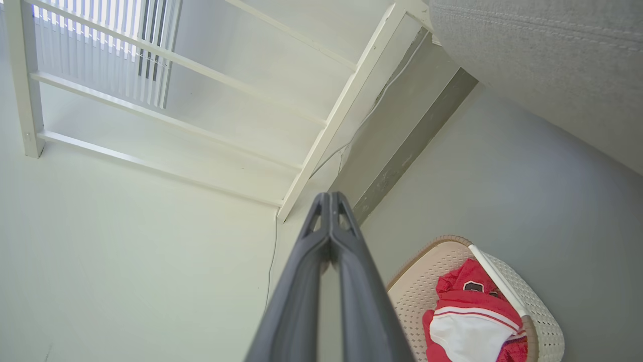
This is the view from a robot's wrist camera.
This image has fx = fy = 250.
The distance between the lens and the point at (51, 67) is 71.0 centimetres.
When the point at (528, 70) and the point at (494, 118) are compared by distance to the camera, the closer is the point at (528, 70).
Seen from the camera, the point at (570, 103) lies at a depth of 20.7 centimetres.
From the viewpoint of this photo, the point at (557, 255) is 37.3 centimetres away.
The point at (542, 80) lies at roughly 21.8 centimetres from the camera.
